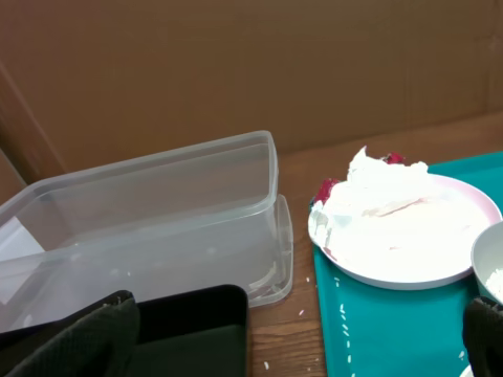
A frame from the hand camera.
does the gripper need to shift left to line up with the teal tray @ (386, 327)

No

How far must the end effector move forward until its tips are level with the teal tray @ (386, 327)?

Roughly 13 centimetres ahead of the tips.

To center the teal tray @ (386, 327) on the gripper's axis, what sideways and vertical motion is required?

You'd move 7 centimetres to the right and 15 centimetres down.

